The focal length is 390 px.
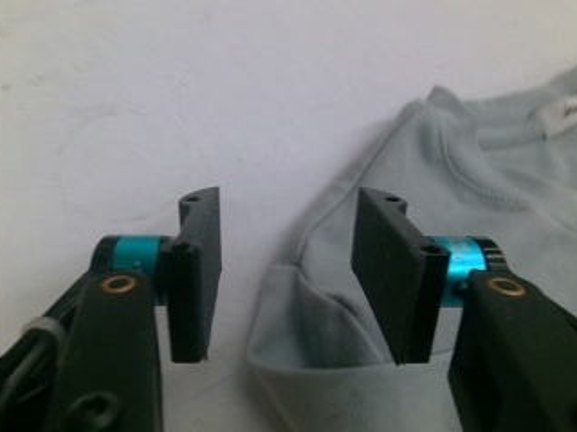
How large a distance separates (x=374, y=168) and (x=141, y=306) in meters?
0.118

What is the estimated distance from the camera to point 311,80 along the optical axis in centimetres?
18.2

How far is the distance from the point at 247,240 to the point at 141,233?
0.122 feet

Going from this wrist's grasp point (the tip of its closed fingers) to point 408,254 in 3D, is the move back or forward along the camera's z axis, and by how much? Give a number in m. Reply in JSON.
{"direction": "back", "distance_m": 0.031}

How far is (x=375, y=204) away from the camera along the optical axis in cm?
9.9

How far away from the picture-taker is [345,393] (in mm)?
98

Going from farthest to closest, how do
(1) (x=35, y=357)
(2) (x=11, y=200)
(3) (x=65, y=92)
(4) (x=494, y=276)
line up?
(3) (x=65, y=92)
(2) (x=11, y=200)
(4) (x=494, y=276)
(1) (x=35, y=357)

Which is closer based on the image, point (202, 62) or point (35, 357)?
point (35, 357)

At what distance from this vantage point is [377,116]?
0.179 metres

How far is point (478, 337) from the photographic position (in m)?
0.071

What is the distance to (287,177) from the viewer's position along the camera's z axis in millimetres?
155

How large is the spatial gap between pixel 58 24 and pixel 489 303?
7.92 inches

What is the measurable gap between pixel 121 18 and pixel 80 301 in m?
0.165

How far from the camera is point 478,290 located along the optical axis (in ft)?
0.244

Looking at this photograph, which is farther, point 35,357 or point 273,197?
point 273,197

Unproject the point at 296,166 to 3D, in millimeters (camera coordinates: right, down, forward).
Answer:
(3, -20, 158)

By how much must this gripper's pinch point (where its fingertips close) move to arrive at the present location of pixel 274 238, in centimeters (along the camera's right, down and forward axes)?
(-0.5, 0.2, 2.9)

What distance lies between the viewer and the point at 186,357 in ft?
0.263

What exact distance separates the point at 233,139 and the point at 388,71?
8.9 cm

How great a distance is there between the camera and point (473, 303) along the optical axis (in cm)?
7.4

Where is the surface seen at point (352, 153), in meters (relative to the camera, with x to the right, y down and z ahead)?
(0.026, -0.026, 0.167)

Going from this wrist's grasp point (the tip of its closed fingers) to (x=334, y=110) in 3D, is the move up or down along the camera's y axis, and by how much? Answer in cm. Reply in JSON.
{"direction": "up", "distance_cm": 5.3}

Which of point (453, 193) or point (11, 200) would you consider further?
point (453, 193)

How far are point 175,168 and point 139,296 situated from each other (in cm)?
8.8

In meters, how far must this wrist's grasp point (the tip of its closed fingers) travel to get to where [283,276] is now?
0.026

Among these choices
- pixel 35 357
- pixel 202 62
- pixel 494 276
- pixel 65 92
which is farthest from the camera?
pixel 202 62

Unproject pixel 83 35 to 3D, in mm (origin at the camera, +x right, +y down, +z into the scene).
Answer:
(-94, -83, 170)
